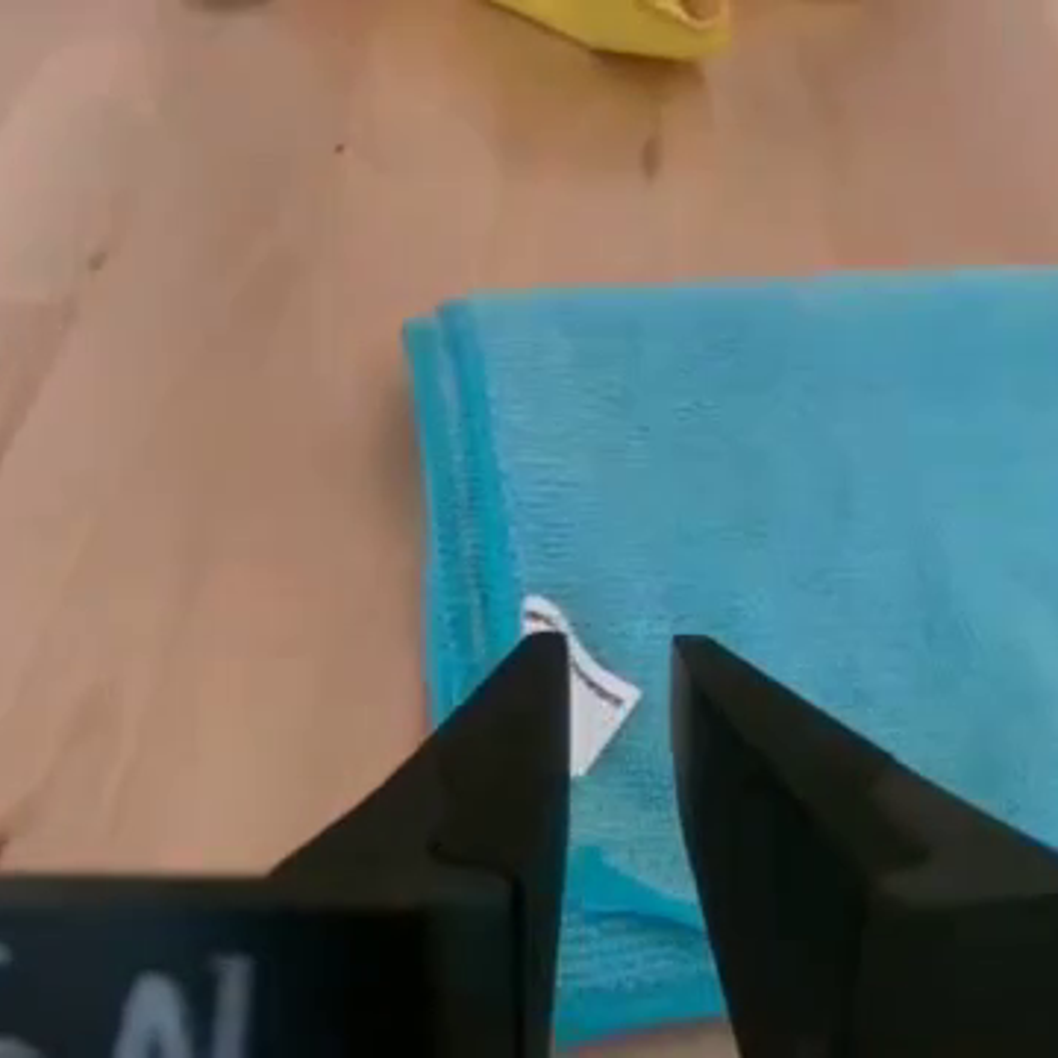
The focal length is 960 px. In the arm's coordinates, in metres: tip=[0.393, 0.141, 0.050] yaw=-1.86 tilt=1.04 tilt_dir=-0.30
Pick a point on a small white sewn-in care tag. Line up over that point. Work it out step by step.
Small white sewn-in care tag: pixel (606, 695)
Spot straight below the gripper: (585, 856)
Offset right in the picture: about 0.004 m
Offset up in the picture: about 0.028 m
Picture right, in the arm's axes = (cos(yaw), sin(yaw)) = (cos(-1.86), sin(-1.86)) = (-0.285, -0.958)
Picture up, in the arm's axes = (-sin(yaw), cos(yaw)) = (0.958, -0.285)
Move = offset right * picture right + offset up * picture up = 0.004 * (-0.285, -0.958) + 0.028 * (0.958, -0.285) = (0.026, -0.012) m
New position = tip + move = (0.393, 0.141) + (0.026, -0.012) = (0.419, 0.129) m
Length of the move = sqrt(0.026^2 + (-0.012)^2) = 0.029 m
Lined up already (within 0.02 m)? 0.029 >= 0.02, so no
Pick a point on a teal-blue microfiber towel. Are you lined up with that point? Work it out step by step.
Teal-blue microfiber towel: pixel (1006, 495)
Spot straight below the gripper: (585, 856)
Offset right in the picture: about 0.091 m
Offset up in the picture: about 0.078 m
Picture right, in the arm's axes = (cos(yaw), sin(yaw)) = (cos(-1.86), sin(-1.86)) = (-0.285, -0.958)
Picture up, in the arm's axes = (-sin(yaw), cos(yaw)) = (0.958, -0.285)
Move = offset right * picture right + offset up * picture up = 0.091 * (-0.285, -0.958) + 0.078 * (0.958, -0.285) = (0.049, -0.109) m
New position = tip + move = (0.393, 0.141) + (0.049, -0.109) = (0.442, 0.032) m
Length of the move = sqrt(0.049^2 + (-0.109)^2) = 0.120 m
Lined up (within 0.02 m)? 0.120 >= 0.02, so no
